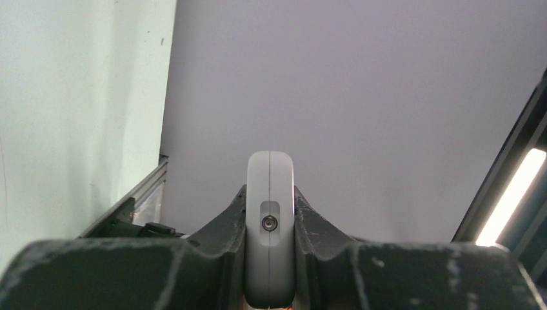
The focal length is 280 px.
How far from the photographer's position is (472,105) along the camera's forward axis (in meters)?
0.739

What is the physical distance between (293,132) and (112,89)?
17.97 inches

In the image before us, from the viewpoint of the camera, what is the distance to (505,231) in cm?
187.1

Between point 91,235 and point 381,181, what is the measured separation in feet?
2.357

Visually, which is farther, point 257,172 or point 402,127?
point 402,127

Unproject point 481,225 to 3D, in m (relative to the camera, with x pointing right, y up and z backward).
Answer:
(1.546, -0.522, -2.061)

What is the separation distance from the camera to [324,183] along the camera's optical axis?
823 mm

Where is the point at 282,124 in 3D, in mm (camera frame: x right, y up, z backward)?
(18, 84, -768)

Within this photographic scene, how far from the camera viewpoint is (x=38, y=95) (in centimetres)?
30.4

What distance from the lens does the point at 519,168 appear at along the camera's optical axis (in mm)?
1883

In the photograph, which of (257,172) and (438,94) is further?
(438,94)

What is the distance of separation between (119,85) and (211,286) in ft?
1.648

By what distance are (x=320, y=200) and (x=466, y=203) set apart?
1.456ft

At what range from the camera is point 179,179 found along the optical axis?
829mm

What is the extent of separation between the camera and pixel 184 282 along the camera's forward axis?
1.48 inches

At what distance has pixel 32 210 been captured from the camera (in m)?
0.334

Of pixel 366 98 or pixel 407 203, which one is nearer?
pixel 366 98
